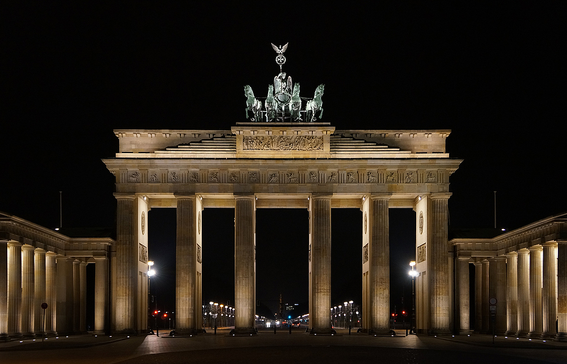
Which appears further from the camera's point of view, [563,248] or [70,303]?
[70,303]

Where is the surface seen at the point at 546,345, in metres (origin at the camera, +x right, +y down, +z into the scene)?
(15.45, 9.62, 44.00)

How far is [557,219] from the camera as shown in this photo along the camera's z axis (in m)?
49.8

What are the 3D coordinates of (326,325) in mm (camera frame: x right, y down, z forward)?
(3593, 12017, 62812)

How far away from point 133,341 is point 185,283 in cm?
1046

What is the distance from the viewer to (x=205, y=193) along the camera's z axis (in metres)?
64.7

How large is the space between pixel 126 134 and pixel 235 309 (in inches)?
710

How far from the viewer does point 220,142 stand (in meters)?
65.8

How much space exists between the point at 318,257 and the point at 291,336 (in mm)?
7308

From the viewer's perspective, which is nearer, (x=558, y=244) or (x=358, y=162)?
(x=558, y=244)

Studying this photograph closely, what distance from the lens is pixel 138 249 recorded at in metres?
65.1

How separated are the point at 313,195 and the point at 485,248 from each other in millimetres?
15911

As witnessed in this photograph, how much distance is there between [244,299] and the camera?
63438 mm

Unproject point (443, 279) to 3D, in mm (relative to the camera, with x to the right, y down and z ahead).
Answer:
(13563, 8263, 63594)

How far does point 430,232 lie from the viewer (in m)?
64.7

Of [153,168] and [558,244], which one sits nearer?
[558,244]

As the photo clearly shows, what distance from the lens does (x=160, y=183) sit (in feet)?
211

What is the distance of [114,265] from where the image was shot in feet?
213

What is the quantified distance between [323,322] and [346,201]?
43.5 ft

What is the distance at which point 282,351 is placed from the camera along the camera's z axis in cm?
3891

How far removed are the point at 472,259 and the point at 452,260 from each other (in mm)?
1945
